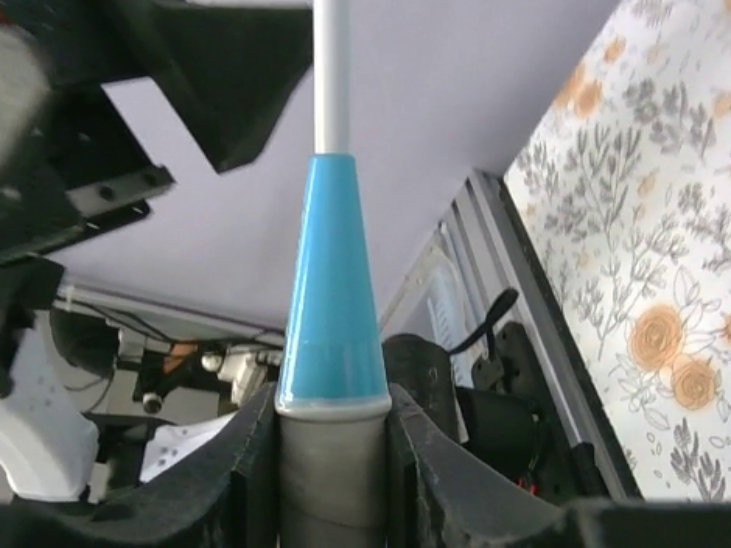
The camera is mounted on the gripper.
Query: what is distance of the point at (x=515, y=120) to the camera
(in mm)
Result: approximately 619 millimetres
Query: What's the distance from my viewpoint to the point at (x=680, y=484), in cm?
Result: approximately 32.6 centimetres
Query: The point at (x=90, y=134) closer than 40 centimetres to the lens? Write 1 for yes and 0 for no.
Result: 1
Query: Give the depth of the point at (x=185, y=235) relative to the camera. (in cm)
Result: approximately 67.5 centimetres
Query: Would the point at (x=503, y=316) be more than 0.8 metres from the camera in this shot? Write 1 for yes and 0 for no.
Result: 0
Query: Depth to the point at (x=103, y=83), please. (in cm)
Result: approximately 22.8 centimetres
